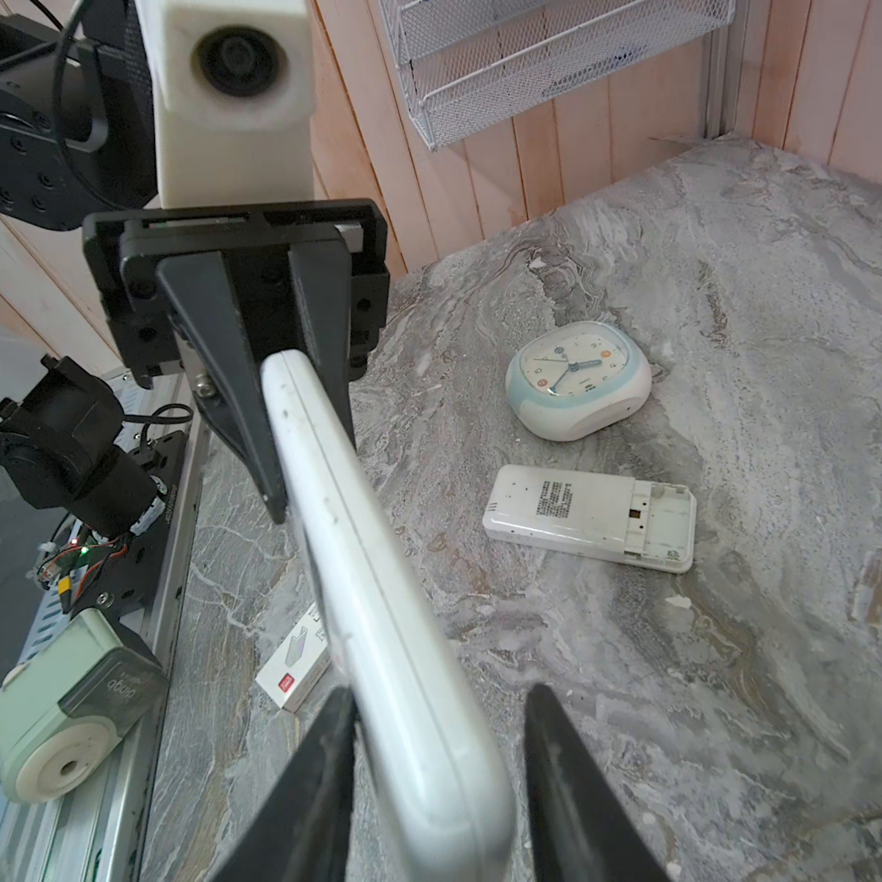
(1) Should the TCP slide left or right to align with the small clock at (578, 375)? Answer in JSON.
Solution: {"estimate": "right"}
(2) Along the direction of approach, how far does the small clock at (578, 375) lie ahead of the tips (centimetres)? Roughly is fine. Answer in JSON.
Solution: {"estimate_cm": 28}
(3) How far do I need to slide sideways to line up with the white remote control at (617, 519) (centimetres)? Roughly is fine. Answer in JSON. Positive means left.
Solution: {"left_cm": -11}
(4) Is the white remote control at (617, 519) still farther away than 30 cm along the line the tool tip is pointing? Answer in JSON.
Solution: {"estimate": false}
